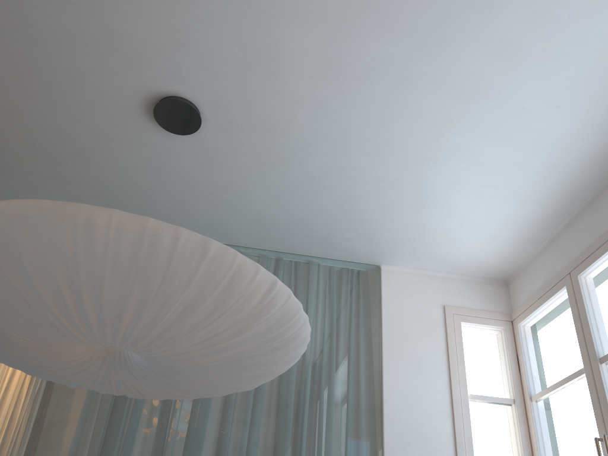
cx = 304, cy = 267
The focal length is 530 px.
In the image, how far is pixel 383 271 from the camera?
3741 millimetres

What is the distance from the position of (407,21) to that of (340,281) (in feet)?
6.13

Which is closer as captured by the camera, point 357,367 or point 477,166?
point 477,166

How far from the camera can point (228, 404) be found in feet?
10.2

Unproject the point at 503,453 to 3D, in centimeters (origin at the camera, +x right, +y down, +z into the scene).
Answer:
(1074, 1002, 2832)

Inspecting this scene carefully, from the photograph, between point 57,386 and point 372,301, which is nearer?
point 57,386

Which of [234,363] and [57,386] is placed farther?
[57,386]

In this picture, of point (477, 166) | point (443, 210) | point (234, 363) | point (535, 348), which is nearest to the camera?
point (234, 363)

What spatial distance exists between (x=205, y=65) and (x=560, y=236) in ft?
7.65

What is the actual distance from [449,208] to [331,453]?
1.61m

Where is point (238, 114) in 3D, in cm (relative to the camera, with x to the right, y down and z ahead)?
(-33, -77, 263)

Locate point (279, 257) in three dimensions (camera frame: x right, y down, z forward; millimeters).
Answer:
(-168, -70, 3665)

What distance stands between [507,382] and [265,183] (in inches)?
1545

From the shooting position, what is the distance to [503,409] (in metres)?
29.2

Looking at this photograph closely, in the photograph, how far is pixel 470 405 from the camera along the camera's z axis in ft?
95.9

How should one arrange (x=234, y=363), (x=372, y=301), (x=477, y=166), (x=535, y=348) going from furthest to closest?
(x=535, y=348), (x=372, y=301), (x=477, y=166), (x=234, y=363)

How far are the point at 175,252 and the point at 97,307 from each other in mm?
321

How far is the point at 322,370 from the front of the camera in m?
3.29

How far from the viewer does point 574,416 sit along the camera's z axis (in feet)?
85.8

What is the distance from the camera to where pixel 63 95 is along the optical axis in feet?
8.52

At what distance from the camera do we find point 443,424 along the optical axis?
324 cm

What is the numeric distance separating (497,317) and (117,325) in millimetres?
2820

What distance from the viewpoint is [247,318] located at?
1.69 m
